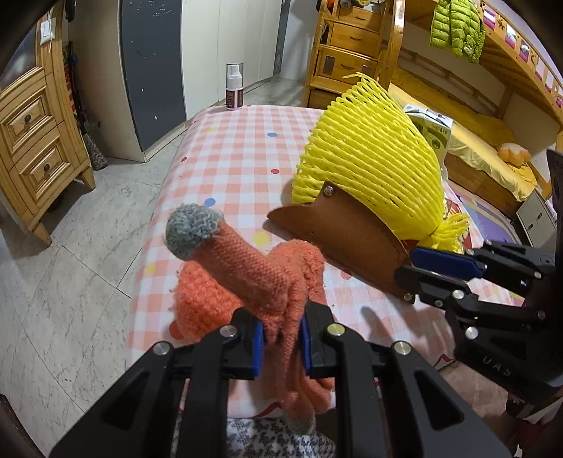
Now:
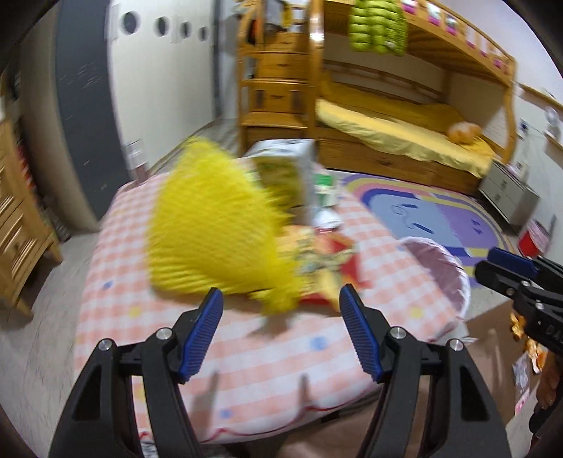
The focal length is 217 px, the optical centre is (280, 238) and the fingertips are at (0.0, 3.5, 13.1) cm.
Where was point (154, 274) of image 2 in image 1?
[296, 195]
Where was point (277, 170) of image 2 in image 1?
[429, 134]
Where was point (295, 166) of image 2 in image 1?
[443, 136]
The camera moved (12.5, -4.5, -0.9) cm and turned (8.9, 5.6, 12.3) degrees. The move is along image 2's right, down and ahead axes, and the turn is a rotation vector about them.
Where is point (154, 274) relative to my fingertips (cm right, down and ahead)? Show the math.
In image 1: (296, 195)
Lens distortion: too large to triangulate
Estimated depth ≈ 19.3 cm
Right of the camera ≈ -12.9 cm
Down from the camera ≈ 3.8 cm
From the fingertips = (right, down, depth) - fingertips = (-12.9, 3.8, 19.3) - (0.0, 3.5, 13.1) = (-12.9, 0.3, 6.2) cm
If I closed now, would that point be between the fingertips? no
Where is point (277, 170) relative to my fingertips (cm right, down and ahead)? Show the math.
In image 1: (429, 134)
Lens distortion: too large to triangulate
Estimated depth ≈ 22.4 cm
Right of the camera ≈ -0.3 cm
Down from the camera ≈ -7.2 cm
From the fingertips = (right, down, depth) - fingertips = (-0.3, -7.2, 22.4) - (0.0, 3.5, 13.1) = (-0.3, -10.7, 9.3) cm
If I closed now, would that point be between the fingertips? no
